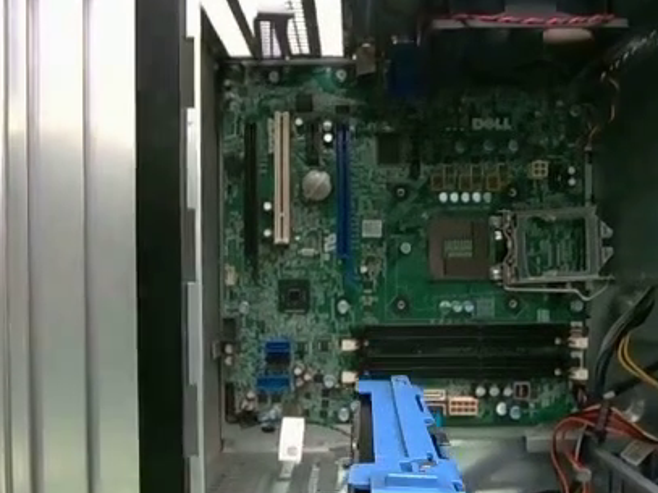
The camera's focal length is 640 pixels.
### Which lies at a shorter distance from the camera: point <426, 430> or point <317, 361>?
Point <426, 430>

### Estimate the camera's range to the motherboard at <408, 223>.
0.424 m

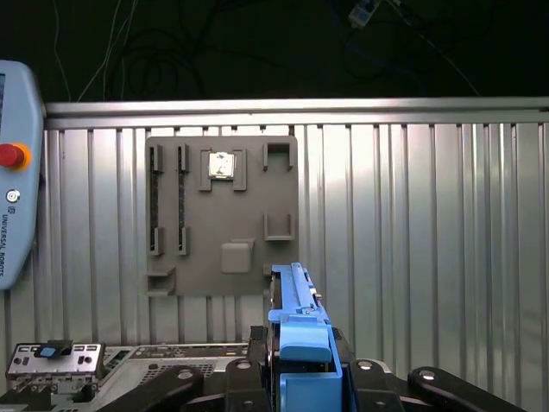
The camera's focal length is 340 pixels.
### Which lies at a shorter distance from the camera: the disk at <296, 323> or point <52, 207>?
The disk at <296, 323>

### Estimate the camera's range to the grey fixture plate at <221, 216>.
0.465 m

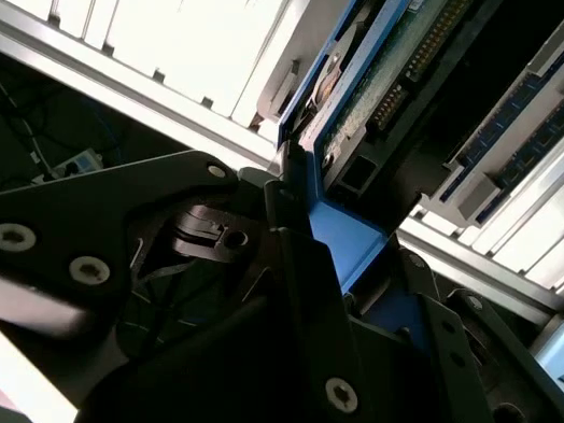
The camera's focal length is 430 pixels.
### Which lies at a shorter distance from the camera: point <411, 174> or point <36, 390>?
Point <36, 390>

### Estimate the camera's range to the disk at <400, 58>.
0.118 m

